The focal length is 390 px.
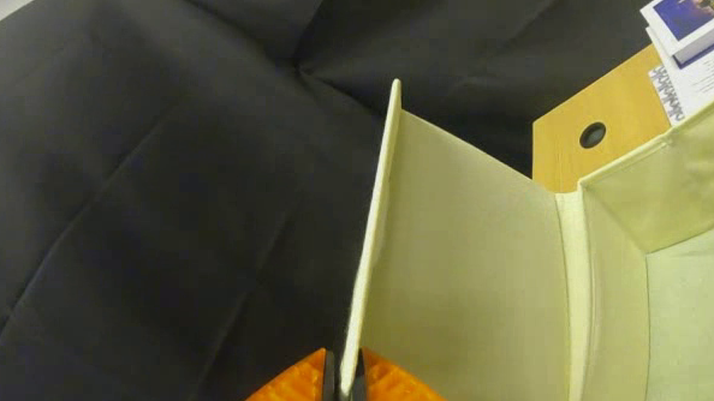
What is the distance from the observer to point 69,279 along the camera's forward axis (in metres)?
0.503

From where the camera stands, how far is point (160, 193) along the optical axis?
2.108 feet

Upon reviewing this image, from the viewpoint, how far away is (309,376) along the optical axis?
12.0 centimetres

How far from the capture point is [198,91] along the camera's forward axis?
75.6 centimetres

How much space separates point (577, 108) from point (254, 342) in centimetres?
78.9

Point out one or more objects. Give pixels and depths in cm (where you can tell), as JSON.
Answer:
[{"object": "lid", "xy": [459, 291]}, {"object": "booth wall", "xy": [105, 171], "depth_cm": 60.2}]

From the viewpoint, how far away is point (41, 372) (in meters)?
0.407

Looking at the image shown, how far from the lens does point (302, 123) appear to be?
845 millimetres

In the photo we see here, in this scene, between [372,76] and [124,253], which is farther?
[372,76]

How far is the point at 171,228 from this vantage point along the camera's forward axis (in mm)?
630

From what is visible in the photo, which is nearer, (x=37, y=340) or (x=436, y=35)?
(x=37, y=340)

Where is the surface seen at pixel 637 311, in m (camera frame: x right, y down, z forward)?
(0.265, 0.120, 0.288)

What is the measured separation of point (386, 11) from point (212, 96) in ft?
1.381

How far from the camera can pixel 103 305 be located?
0.518 m

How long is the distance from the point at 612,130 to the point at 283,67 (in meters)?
0.723

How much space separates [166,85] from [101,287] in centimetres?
48.2

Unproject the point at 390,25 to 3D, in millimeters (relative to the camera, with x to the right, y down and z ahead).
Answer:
(73, -425, 760)
